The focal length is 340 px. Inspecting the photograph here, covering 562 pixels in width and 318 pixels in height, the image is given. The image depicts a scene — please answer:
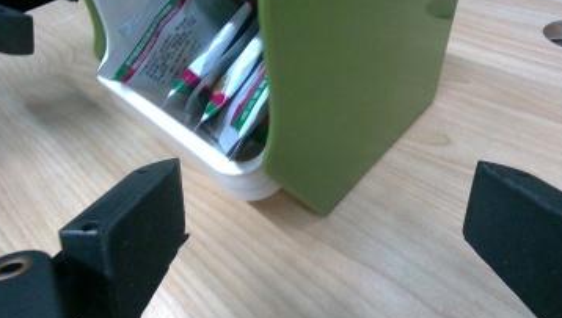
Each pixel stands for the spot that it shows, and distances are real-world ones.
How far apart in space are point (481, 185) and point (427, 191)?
3.97 inches

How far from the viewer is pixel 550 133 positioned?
0.196 m

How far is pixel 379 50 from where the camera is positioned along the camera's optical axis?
0.139m

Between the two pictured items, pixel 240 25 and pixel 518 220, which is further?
pixel 240 25

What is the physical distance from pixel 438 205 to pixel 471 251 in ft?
0.090

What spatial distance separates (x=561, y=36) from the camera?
0.283m

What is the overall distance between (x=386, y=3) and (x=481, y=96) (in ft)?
0.450

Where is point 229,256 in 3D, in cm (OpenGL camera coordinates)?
(-2.5, -4.9, -17.2)

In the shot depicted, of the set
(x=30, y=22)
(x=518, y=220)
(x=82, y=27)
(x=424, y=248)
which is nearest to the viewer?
(x=518, y=220)

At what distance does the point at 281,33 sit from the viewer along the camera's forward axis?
9.4 centimetres

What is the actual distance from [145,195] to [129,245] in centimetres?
1.1

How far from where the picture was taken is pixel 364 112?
154 mm

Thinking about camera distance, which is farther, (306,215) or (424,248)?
(306,215)

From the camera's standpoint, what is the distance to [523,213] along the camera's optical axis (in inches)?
2.83

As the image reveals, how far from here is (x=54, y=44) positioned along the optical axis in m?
0.374

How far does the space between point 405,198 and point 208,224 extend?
0.352ft

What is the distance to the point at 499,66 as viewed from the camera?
0.245m

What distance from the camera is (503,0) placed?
1.014 ft

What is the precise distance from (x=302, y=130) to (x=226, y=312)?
0.090m

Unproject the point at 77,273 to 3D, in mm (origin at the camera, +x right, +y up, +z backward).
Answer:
(-37, -21, -62)

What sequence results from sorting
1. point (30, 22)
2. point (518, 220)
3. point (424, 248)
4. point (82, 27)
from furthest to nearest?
point (82, 27) → point (30, 22) → point (424, 248) → point (518, 220)

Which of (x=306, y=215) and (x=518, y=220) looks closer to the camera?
(x=518, y=220)

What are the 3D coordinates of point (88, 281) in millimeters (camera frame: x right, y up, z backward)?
(-35, -22, -62)
